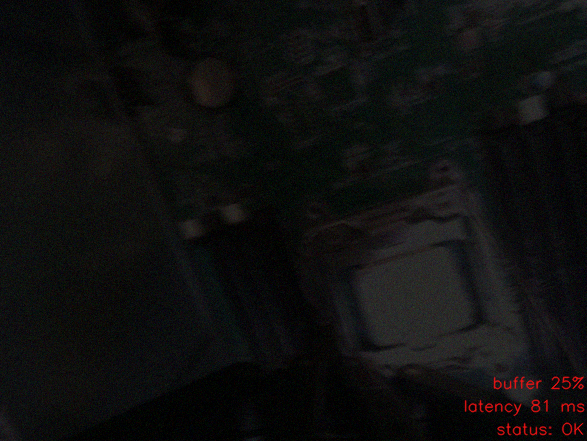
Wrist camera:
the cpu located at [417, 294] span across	4.4 centimeters
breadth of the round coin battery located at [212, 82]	1.9 centimeters
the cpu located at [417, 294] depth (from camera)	15.6 centimeters
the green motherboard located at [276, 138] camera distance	15.7 centimeters
